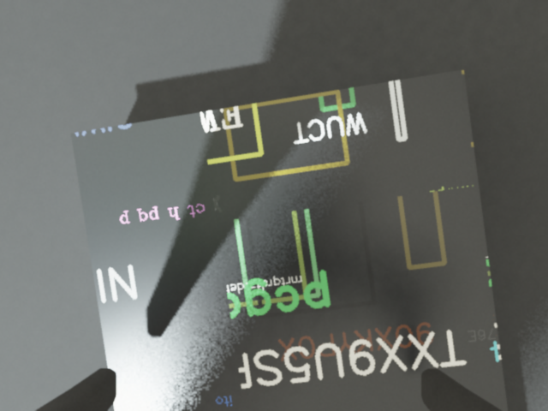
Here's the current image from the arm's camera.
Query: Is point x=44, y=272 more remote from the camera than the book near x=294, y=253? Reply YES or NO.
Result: YES
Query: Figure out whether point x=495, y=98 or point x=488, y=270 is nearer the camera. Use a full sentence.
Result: Of the two, point x=488, y=270 and point x=495, y=98, the one nearest the camera is point x=488, y=270.
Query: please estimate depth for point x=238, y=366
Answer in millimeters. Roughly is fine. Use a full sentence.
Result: The range from the camera to point x=238, y=366 is 147 millimetres.
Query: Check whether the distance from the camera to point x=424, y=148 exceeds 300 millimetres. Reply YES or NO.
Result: NO
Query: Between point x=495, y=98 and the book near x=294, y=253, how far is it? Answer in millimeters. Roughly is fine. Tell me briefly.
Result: Straight-line distance, the book near x=294, y=253 to point x=495, y=98: 90 millimetres.
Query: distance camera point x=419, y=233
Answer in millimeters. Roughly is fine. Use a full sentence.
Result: In this image, the depth of point x=419, y=233 is roughly 141 millimetres.
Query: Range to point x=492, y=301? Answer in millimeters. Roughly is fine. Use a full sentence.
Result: Seen from the camera, point x=492, y=301 lies at a depth of 142 millimetres.
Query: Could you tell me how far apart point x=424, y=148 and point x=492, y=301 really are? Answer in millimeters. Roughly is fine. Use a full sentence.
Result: The estimated distance from point x=492, y=301 to point x=424, y=148 is 50 millimetres.
